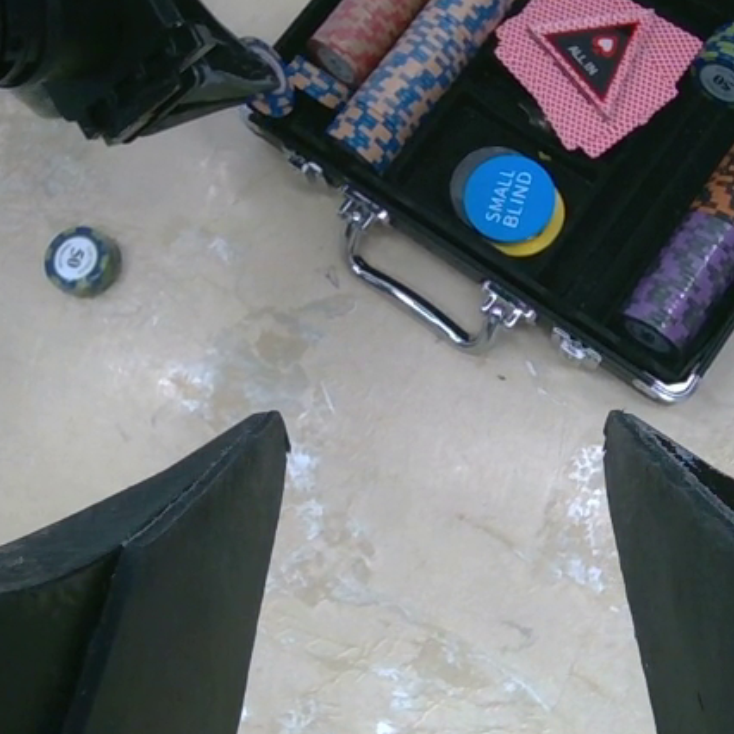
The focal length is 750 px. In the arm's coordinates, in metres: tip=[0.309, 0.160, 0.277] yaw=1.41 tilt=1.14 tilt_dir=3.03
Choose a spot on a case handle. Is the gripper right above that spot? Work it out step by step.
Case handle: at (502, 311)
Spot straight below the gripper: (493, 546)
Gap right in the picture ≈ 0.008 m
Gap up in the picture ≈ 0.114 m
Picture right, in the arm's axes = (cos(yaw), sin(yaw)) = (cos(1.41), sin(1.41)) = (0.160, 0.987)
Picture up, in the arm's axes = (-sin(yaw), cos(yaw)) = (-0.987, 0.160)
Move = gap right × picture right + gap up × picture up = 0.008 × (0.160, 0.987) + 0.114 × (-0.987, 0.160) = (-0.111, 0.026) m
New position = tip + move = (0.309, 0.160) + (-0.111, 0.026) = (0.198, 0.186) m
Distance to move = √((-0.111)² + 0.026²) = 0.114 m
Lined up (within 0.02 m)? 0.114 ≥ 0.02, so no
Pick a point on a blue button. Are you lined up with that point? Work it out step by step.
Blue button: at (507, 190)
Spot straight below the gripper: (493, 546)
Gap right in the picture ≈ 0.012 m
Gap up in the picture ≈ 0.185 m
Picture right, in the arm's axes = (cos(yaw), sin(yaw)) = (cos(1.41), sin(1.41)) = (0.160, 0.987)
Picture up, in the arm's axes = (-sin(yaw), cos(yaw)) = (-0.987, 0.160)
Move = gap right × picture right + gap up × picture up = 0.012 × (0.160, 0.987) + 0.185 × (-0.987, 0.160) = (-0.181, 0.041) m
New position = tip + move = (0.309, 0.160) + (-0.181, 0.041) = (0.128, 0.201) m
Distance to move = √((-0.181)² + 0.041²) = 0.186 m
Lined up (within 0.02 m)? 0.186 ≥ 0.02, so no
